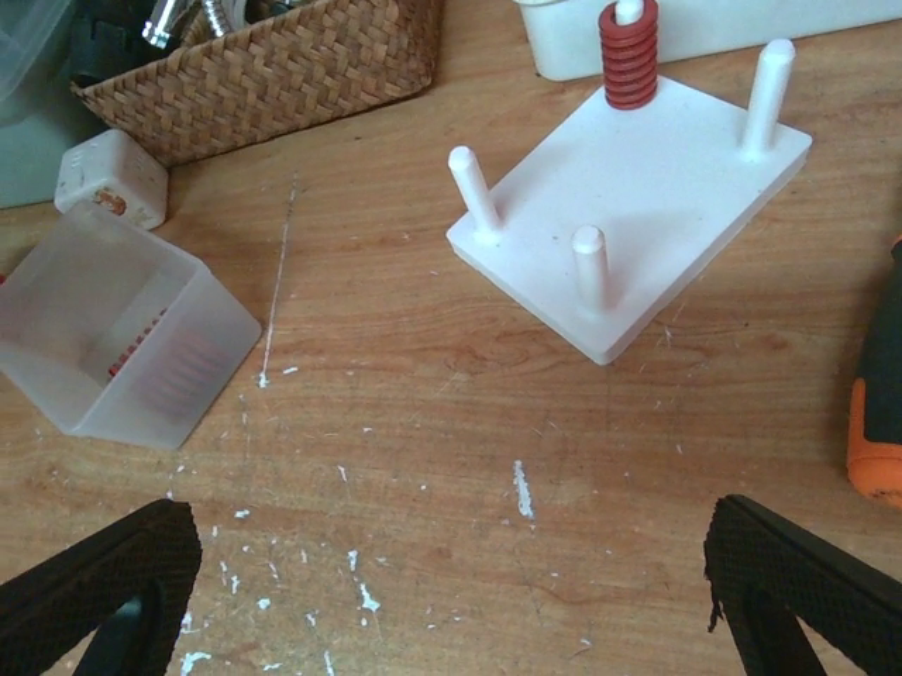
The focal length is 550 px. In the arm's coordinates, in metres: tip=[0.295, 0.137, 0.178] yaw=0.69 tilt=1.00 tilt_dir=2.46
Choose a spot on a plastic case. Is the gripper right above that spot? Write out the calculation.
Plastic case: pixel (167, 323)
Going straight down, the gripper lands at: (566, 589)
Gap right in the picture: about -0.184 m
Gap up in the picture: about 0.122 m
Picture right, in the arm's axes = (cos(yaw), sin(yaw)) = (cos(0.69), sin(0.69)) = (0.771, 0.637)
Picture up, in the arm's axes = (-sin(yaw), cos(yaw)) = (-0.637, 0.771)
Move = gap right * picture right + gap up * picture up = -0.184 * (0.771, 0.637) + 0.122 * (-0.637, 0.771) = (-0.220, -0.023) m
New position = tip + move = (0.295, 0.137) + (-0.220, -0.023) = (0.075, 0.114) m
Length of the move = sqrt((-0.220)^2 + (-0.023)^2) = 0.221 m
Lined up (within 0.02 m)? 0.221 >= 0.02, so no
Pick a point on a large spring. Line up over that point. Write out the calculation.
Large spring: pixel (627, 42)
Going straight down, the gripper lands at: (566, 589)
Gap right in the picture: about 0.064 m
Gap up in the picture: about 0.252 m
Picture right, in the arm's axes = (cos(yaw), sin(yaw)) = (cos(0.69), sin(0.69)) = (0.771, 0.637)
Picture up, in the arm's axes = (-sin(yaw), cos(yaw)) = (-0.637, 0.771)
Move = gap right * picture right + gap up * picture up = 0.064 * (0.771, 0.637) + 0.252 * (-0.637, 0.771) = (-0.111, 0.235) m
New position = tip + move = (0.295, 0.137) + (-0.111, 0.235) = (0.184, 0.372) m
Length of the move = sqrt((-0.111)^2 + 0.235^2) = 0.260 m
Already lined up (within 0.02 m)? 0.260 >= 0.02, so no
